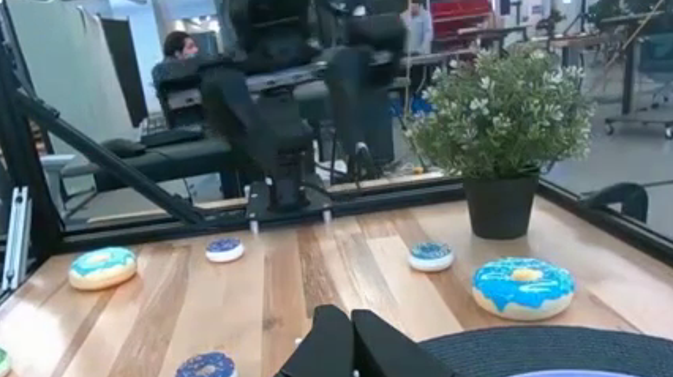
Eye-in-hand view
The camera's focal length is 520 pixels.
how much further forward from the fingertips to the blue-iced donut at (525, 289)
29.1 cm in the pointing direction.
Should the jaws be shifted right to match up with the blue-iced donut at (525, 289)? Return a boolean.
true
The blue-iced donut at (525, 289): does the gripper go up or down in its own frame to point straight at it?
You'd move down.
